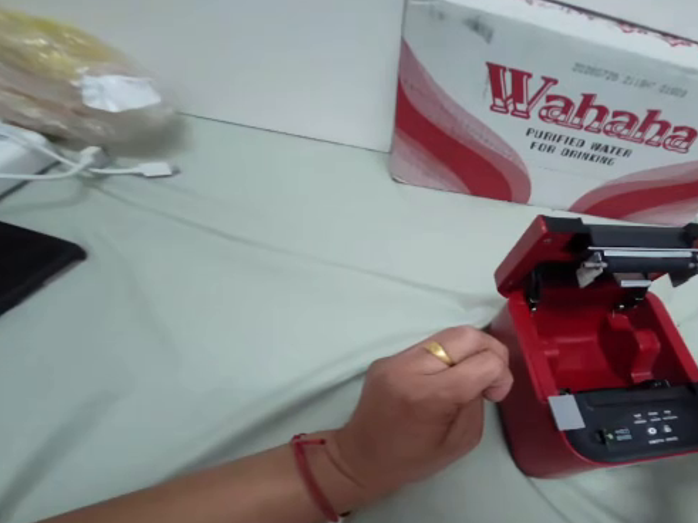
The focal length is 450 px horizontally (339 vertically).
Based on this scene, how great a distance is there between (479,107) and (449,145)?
5.3cm

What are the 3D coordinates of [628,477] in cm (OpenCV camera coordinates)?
(18.8, 19.7, 24.6)

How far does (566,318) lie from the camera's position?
31.8cm

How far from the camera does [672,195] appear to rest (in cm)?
42.8

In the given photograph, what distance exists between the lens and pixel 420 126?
0.432 meters

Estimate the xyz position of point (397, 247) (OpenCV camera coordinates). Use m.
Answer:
(0.041, -0.017, 0.406)

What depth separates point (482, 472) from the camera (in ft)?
0.822

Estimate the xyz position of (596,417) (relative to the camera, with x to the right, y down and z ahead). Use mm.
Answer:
(123, 105, 197)

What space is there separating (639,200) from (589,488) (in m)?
0.387

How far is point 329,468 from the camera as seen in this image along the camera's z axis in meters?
0.226

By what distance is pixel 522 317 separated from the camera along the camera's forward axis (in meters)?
0.261

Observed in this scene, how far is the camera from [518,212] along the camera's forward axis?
466mm

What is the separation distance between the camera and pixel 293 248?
40.1 cm

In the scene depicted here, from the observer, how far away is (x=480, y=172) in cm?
45.9
